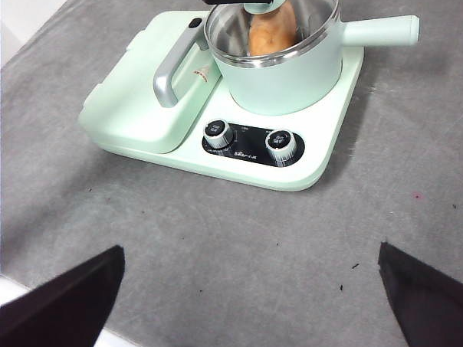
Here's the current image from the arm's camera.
How far up or down in the gripper frame must the TCP shift to be aligned with the orange-brown potato (m)? A rough figure will do.
=> Up by 0.08 m.
Is the orange-brown potato beyond where the jaws end up after a 0.2 m advance along their pointing direction?
=> Yes.
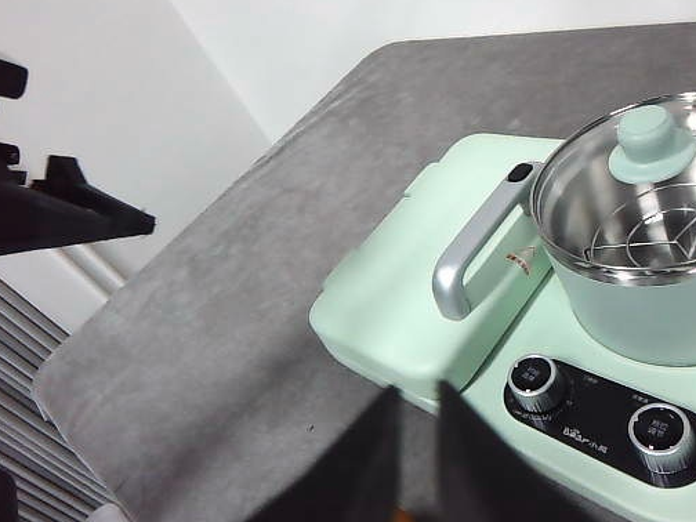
Is the mint-green cooking appliance at pixel (489,285) beyond where the jaws end up after a 0.15 m advance along their pointing direction?
=> Yes.
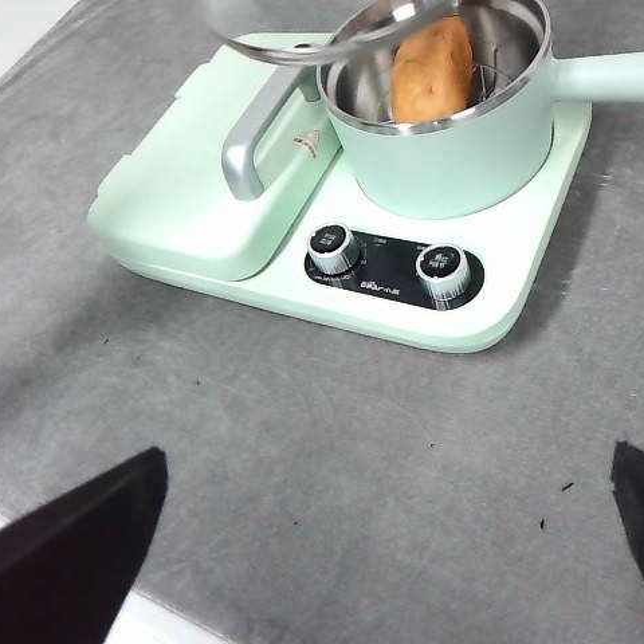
Is the orange-brown potato beyond where the jaws end up after a 0.15 m advance along their pointing direction?
=> Yes.
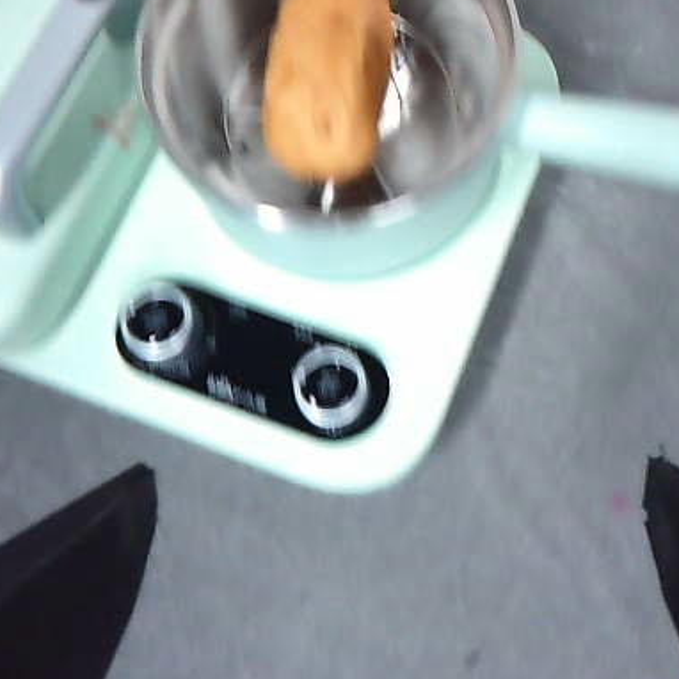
Is the oblong orange-brown potato beyond where the jaws end up after a 0.12 m advance along their pointing direction?
=> Yes.
